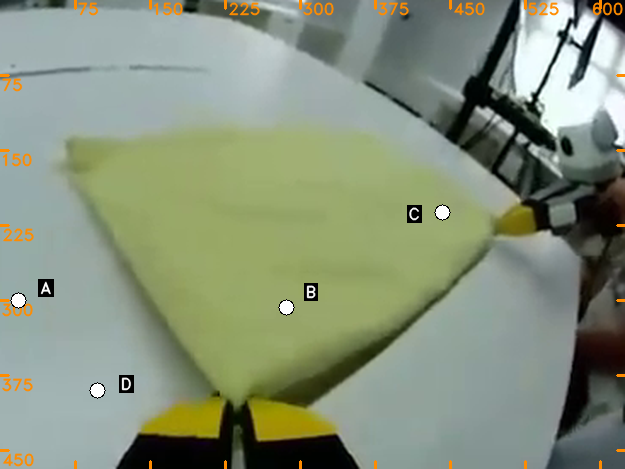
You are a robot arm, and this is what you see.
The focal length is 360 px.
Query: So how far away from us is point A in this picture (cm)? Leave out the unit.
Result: 11.8
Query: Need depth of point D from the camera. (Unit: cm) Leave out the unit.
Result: 11.1
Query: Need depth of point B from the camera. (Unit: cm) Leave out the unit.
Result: 16.7
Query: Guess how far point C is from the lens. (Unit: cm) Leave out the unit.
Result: 35.2
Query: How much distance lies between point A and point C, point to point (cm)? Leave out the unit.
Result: 35.3
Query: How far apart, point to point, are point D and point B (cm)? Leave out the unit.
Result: 9.2
